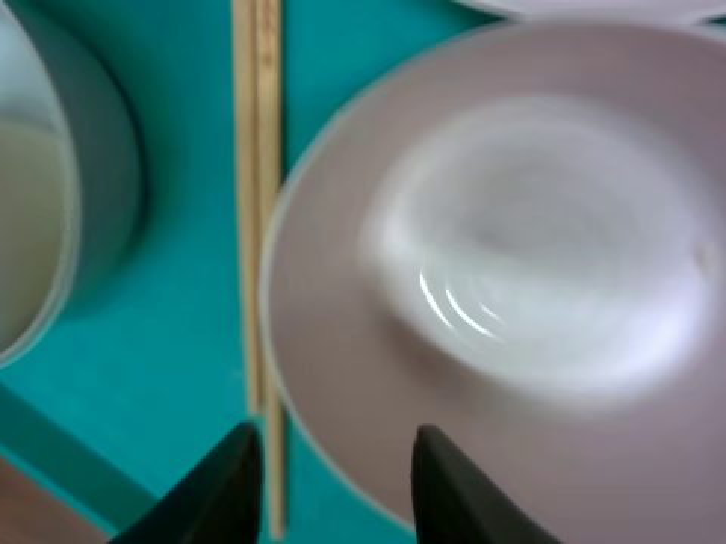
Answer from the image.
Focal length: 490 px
Measured from the camera, the point at (210, 238) sits behind the point at (37, 284) by 4.0 cm.
The z-distance from the camera to the point at (511, 482) is 12.8 cm.
Looking through the camera, the point at (368, 516) is about 18.3 cm away.
The distance between the lens and the point at (493, 398) is 14.2 cm.
The distance between the lens and the point at (162, 277) is 17.2 cm.
The point at (309, 86) lies at roughly 14.7 cm from the camera.
A string stretched from the point at (37, 284) to the point at (511, 482) would measure 13.5 cm.
